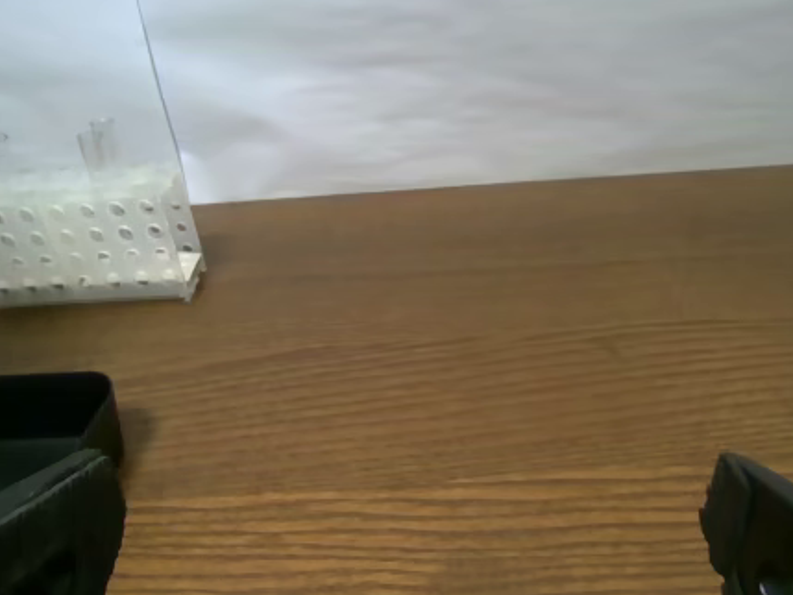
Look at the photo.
Distance from the fingertips to the rack @ (65, 242): 44.0 cm.
